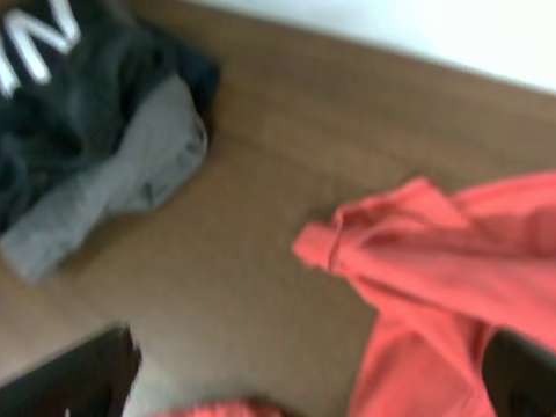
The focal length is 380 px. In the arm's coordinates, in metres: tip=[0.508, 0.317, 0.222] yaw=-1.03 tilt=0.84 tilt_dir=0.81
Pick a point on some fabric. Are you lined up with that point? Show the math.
Fabric: pixel (131, 183)
Spot straight below the gripper: (388, 352)
Offset right in the picture ~ -0.237 m
Offset up in the picture ~ 0.154 m
Picture right, in the arm's axes = (cos(yaw), sin(yaw)) = (cos(-1.03), sin(-1.03)) = (0.515, -0.857)
Picture up, in the arm's axes = (-sin(yaw), cos(yaw)) = (0.857, 0.515)
Move = offset right * picture right + offset up * picture up = -0.237 * (0.515, -0.857) + 0.154 * (0.857, 0.515) = (0.010, 0.282) m
Goal = tip + move = (0.508, 0.317) + (0.010, 0.282) = (0.518, 0.599) m
Length of the move = sqrt(0.010**2 + 0.282**2) = 0.282 m
Lined up (within 0.02 m)? 0.282 >= 0.02, so no
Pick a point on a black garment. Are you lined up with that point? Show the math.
Black garment: pixel (49, 131)
Spot straight below the gripper: (388, 352)
Offset right in the picture ~ -0.293 m
Offset up in the picture ~ 0.190 m
Picture right, in the arm's axes = (cos(yaw), sin(yaw)) = (cos(-1.03), sin(-1.03)) = (0.515, -0.857)
Picture up, in the arm's axes = (-sin(yaw), cos(yaw)) = (0.857, 0.515)
Move = offset right * picture right + offset up * picture up = -0.293 * (0.515, -0.857) + 0.190 * (0.857, 0.515) = (0.012, 0.349) m
Goal = tip + move = (0.508, 0.317) + (0.012, 0.349) = (0.520, 0.666) m
Length of the move = sqrt(0.012**2 + 0.349**2) = 0.349 m
Lined up (within 0.02 m)? 0.349 >= 0.02, so no
